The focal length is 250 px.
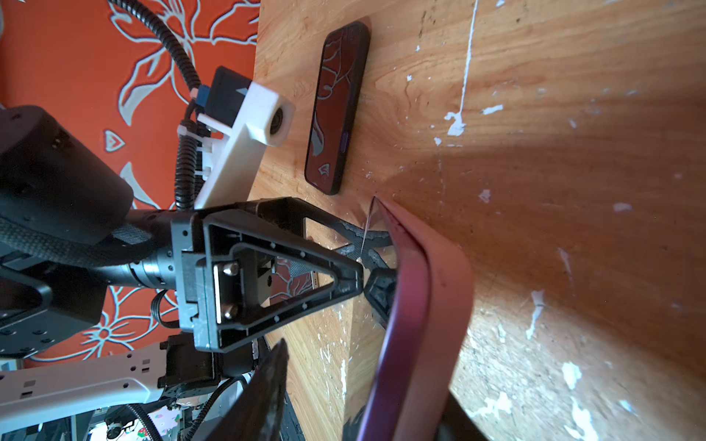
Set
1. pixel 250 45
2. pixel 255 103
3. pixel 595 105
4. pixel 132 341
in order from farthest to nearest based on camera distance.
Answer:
pixel 132 341 → pixel 250 45 → pixel 255 103 → pixel 595 105

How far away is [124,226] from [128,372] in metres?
0.304

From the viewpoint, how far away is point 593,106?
10.0 centimetres

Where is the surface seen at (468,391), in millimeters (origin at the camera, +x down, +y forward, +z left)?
(93, 137, -69)

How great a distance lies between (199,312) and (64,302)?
11.5 centimetres

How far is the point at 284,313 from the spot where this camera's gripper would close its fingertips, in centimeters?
5.0

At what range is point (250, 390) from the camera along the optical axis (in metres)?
0.070

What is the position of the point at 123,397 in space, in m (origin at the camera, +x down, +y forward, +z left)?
(0.226, 0.322, 0.289)

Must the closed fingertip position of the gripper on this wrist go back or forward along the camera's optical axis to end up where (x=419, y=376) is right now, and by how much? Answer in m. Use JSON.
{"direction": "back", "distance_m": 0.041}

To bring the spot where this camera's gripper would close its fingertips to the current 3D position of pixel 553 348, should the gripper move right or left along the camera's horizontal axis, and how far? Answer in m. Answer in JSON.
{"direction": "right", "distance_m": 0.092}

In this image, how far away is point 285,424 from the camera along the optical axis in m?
0.355

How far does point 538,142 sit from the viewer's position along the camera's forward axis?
0.115 meters

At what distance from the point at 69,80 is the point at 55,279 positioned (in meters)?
0.522

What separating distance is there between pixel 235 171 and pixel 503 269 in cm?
16.4

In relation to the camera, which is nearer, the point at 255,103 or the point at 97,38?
the point at 255,103

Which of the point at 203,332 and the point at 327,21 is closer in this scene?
the point at 203,332

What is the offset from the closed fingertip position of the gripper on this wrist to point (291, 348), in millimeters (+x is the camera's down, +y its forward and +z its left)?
(125, 248, 73)

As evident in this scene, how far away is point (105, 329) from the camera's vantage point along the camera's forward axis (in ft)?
1.966

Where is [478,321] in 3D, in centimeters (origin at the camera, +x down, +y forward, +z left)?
(5.5, 13.5, -7.3)

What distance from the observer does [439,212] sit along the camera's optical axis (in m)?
0.156

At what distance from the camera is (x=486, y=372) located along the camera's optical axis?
13.0cm

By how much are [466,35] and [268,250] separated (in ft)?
0.529

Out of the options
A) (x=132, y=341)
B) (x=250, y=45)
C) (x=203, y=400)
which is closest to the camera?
(x=203, y=400)

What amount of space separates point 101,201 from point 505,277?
22.9 centimetres

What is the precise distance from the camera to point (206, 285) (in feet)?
0.406

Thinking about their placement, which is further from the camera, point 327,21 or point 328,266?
point 327,21

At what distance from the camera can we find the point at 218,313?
0.124m
